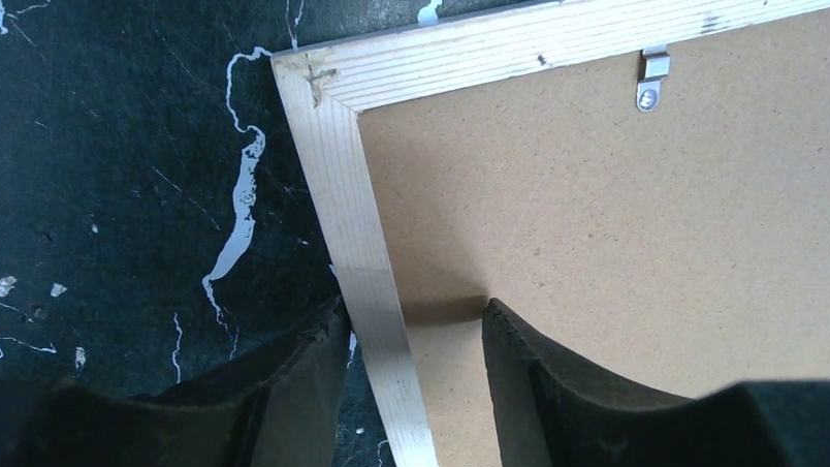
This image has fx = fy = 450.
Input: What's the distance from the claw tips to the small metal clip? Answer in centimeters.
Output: 10.7 centimeters.
